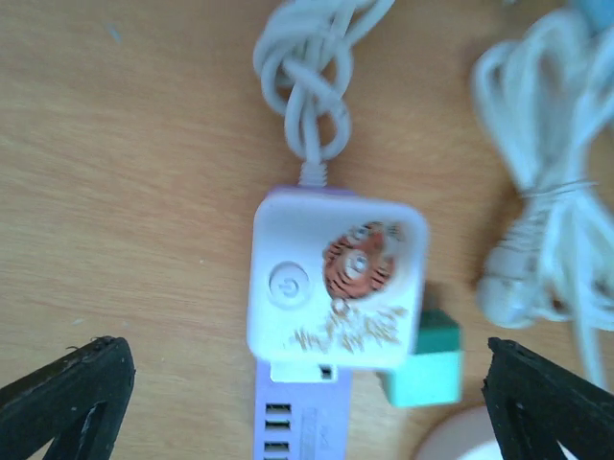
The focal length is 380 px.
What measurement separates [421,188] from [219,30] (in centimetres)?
13.6

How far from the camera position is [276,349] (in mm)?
123

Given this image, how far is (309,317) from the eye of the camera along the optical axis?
12.1 cm

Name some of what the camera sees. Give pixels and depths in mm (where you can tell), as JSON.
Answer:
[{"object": "purple power strip", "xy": [302, 417], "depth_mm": 192}, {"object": "white cube plug", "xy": [336, 283], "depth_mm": 120}, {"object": "knotted white cord", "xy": [312, 86]}, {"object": "green adapter", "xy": [427, 369], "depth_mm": 197}]

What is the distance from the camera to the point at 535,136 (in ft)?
0.619

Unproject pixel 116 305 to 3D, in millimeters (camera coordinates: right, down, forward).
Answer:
(-105, 44, 208)

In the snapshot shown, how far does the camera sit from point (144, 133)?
19.6 centimetres

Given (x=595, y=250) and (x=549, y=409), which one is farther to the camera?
(x=595, y=250)

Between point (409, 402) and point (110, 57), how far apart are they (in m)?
0.238

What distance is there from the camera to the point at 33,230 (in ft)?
0.655

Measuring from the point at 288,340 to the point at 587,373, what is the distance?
0.660 feet

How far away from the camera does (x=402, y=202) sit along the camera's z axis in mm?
210

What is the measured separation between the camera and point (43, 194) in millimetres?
197

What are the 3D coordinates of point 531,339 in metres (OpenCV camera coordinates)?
(0.139, 0.069, 0.227)

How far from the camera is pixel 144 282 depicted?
0.207 metres

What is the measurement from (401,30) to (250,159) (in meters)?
0.105

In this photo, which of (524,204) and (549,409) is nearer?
(549,409)
